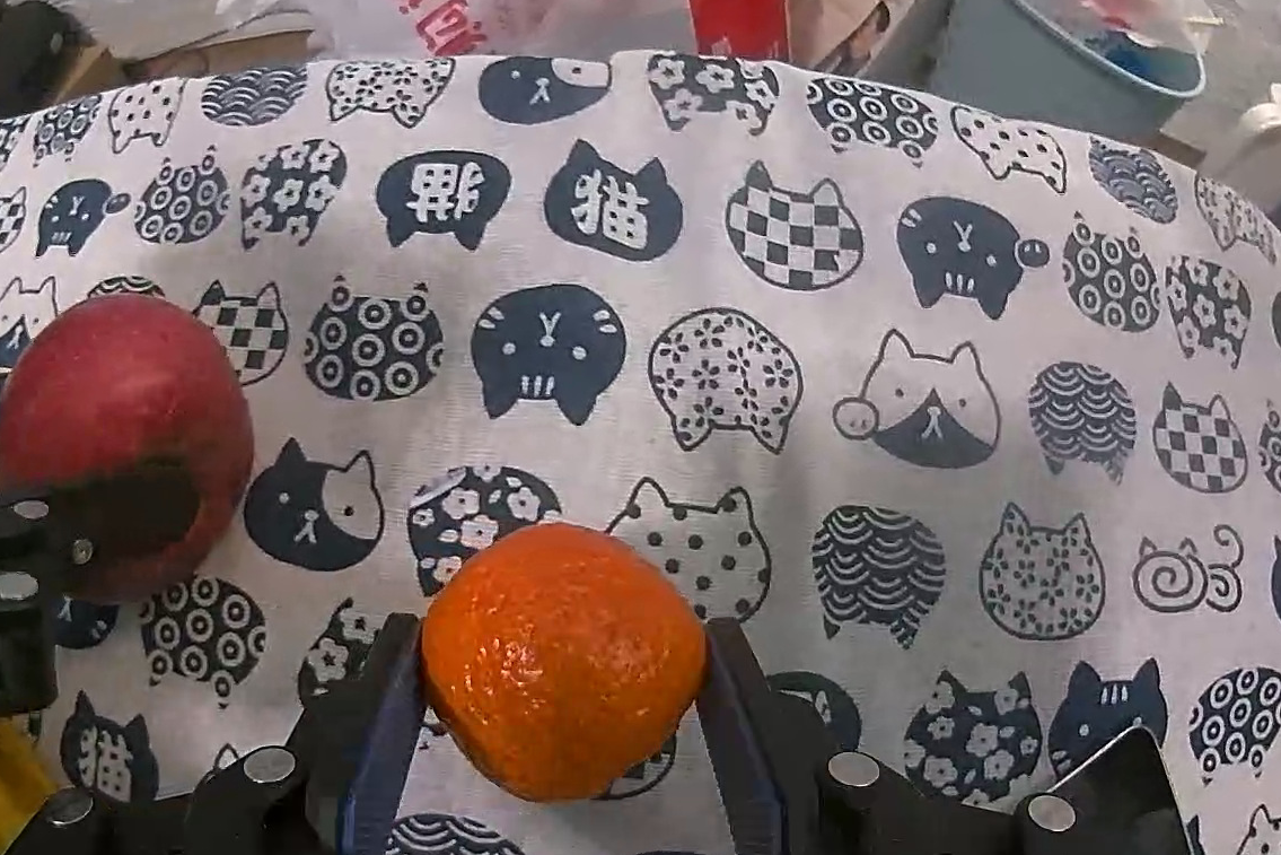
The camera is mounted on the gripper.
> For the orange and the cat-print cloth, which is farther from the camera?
The cat-print cloth.
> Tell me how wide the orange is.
1.6 in.
